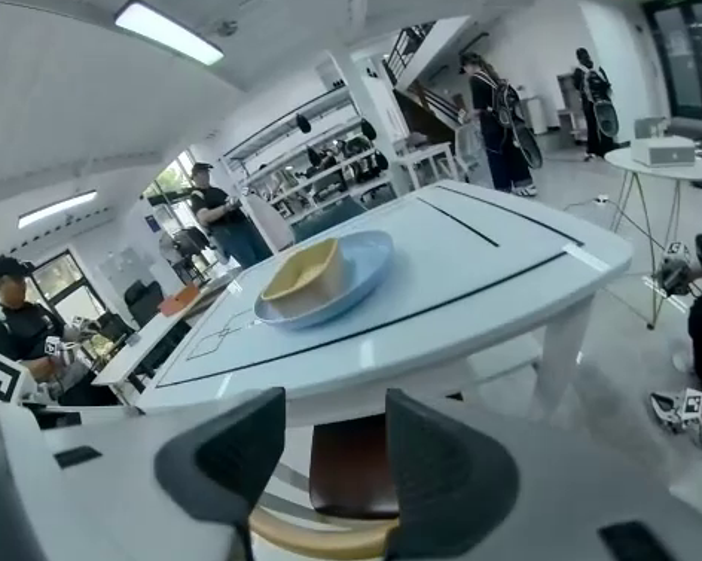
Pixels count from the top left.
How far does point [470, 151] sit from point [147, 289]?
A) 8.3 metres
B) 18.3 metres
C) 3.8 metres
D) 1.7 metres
C)
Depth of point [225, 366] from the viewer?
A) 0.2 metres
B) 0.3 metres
B)
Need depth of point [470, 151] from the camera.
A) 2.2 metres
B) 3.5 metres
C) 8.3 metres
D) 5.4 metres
A)
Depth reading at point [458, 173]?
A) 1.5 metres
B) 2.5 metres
B)
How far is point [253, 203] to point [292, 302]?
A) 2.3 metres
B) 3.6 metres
A)
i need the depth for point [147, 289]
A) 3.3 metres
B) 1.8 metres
B)
